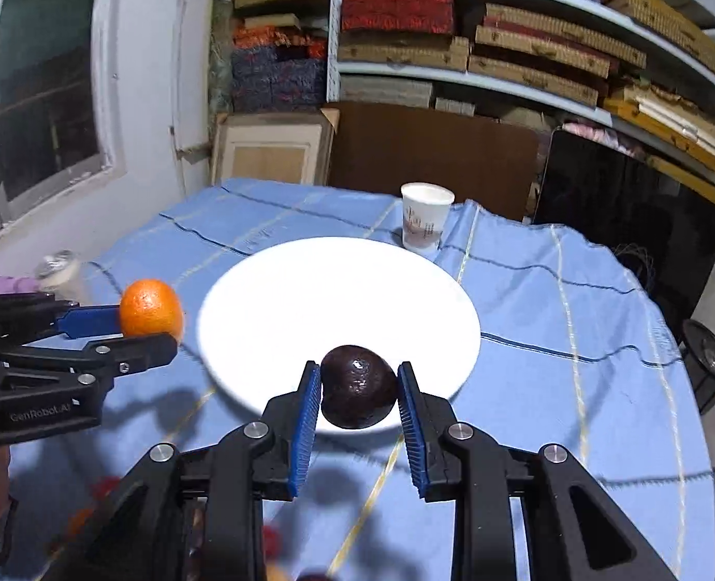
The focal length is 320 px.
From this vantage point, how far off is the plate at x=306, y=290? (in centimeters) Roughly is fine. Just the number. 35
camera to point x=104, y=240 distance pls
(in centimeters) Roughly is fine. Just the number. 106
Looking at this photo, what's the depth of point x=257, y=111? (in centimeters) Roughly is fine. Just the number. 135
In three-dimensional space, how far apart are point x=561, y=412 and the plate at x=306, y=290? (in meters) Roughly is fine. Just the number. 0.29
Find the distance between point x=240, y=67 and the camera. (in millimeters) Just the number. 1273
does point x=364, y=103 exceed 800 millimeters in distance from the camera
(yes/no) Yes.
